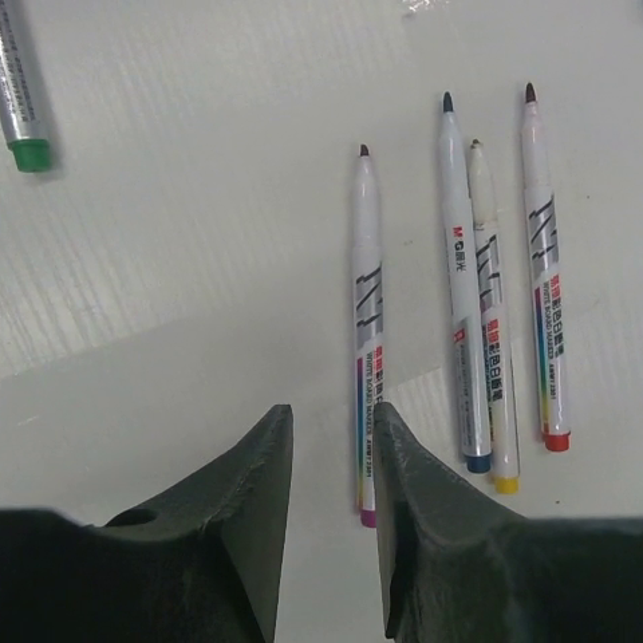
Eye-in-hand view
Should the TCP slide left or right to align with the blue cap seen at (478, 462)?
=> right
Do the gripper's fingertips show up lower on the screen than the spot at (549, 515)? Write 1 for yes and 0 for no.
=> 0
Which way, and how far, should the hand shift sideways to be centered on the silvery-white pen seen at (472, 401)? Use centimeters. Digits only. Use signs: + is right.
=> 4.8
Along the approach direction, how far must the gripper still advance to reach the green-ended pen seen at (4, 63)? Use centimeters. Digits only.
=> 7.4
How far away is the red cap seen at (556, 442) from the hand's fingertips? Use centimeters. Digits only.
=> 9.7
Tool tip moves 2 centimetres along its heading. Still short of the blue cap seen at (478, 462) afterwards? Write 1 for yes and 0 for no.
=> 0
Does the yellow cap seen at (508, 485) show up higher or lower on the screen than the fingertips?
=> lower
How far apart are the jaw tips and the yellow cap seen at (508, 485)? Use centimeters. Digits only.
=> 8.7
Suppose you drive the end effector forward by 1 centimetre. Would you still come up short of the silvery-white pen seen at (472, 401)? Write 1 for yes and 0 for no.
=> 1
